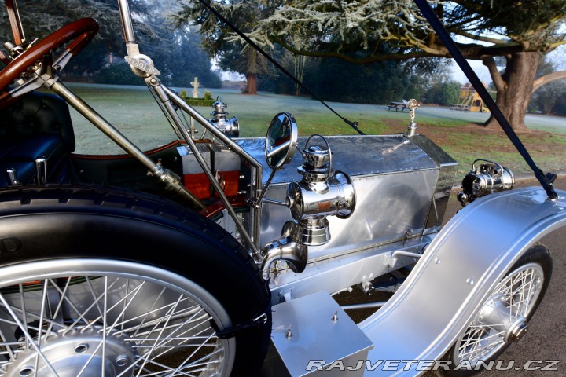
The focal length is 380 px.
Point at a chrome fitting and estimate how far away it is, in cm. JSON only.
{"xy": [285, 251], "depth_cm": 119.2}
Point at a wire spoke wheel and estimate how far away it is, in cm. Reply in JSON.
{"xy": [504, 312], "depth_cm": 142.3}
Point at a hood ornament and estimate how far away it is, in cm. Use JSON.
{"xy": [411, 113], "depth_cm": 185.5}
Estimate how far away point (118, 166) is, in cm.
175.7
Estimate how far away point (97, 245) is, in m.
0.799
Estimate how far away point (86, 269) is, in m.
0.805
